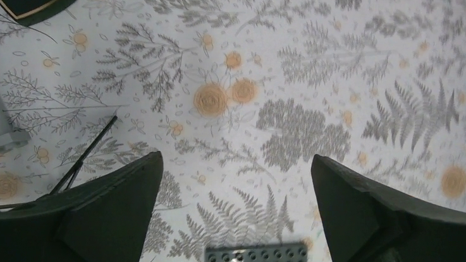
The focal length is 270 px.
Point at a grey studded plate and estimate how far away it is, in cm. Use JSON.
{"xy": [278, 260], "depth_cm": 33.4}
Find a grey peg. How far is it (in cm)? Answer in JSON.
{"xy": [6, 139], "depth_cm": 25.8}
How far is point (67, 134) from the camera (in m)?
0.30
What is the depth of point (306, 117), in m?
0.34
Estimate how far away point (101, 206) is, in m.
0.09
